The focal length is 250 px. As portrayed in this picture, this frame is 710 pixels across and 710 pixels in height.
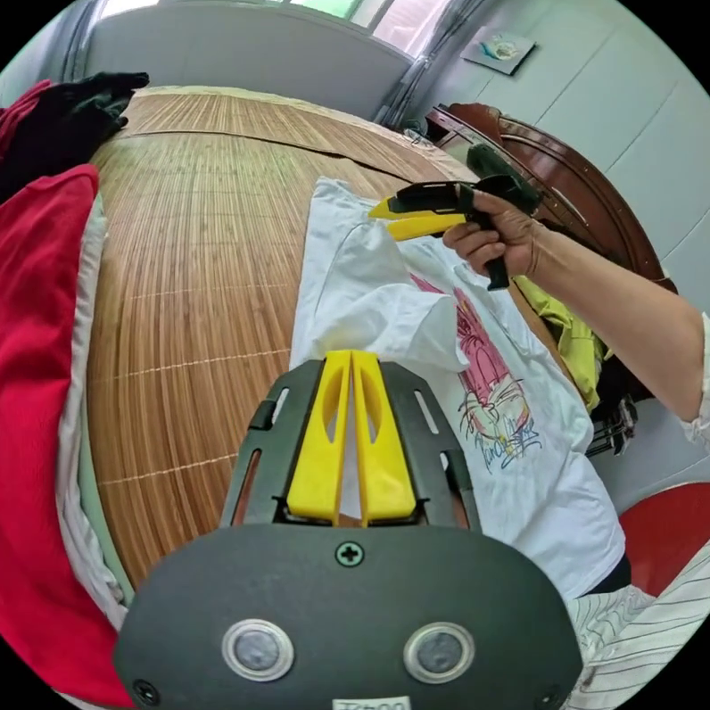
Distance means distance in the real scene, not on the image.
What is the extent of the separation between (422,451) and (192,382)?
0.177m

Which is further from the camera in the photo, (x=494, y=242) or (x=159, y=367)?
(x=494, y=242)

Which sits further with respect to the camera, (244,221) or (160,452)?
(244,221)

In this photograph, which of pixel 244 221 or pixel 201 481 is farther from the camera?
pixel 244 221

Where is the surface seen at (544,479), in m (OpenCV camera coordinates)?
(0.288, 0.186, 0.289)

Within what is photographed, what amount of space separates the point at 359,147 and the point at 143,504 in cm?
106.2

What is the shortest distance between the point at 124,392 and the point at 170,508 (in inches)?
3.70

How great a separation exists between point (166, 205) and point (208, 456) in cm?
32.5

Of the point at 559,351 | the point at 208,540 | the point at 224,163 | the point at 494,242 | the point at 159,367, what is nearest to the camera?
the point at 208,540

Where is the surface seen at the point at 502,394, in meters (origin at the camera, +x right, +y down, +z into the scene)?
(0.221, 0.058, 0.337)

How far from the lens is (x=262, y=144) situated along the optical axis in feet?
1.473

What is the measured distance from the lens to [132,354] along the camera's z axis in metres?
0.157

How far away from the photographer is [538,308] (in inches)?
25.28

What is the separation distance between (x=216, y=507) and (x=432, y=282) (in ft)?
1.368

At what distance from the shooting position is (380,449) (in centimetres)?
7.7

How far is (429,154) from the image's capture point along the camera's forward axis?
138.8cm

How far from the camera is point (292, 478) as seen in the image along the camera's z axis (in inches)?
2.63

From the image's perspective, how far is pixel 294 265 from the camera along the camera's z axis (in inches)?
11.14

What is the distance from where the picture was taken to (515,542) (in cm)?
22.4

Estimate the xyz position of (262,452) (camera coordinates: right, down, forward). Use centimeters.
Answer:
(-2.9, 3.0, 7.2)

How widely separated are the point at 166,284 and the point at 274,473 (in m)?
0.233

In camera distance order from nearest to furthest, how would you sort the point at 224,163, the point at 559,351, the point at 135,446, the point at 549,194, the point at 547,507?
the point at 135,446 → the point at 547,507 → the point at 224,163 → the point at 559,351 → the point at 549,194

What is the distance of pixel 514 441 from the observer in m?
0.302
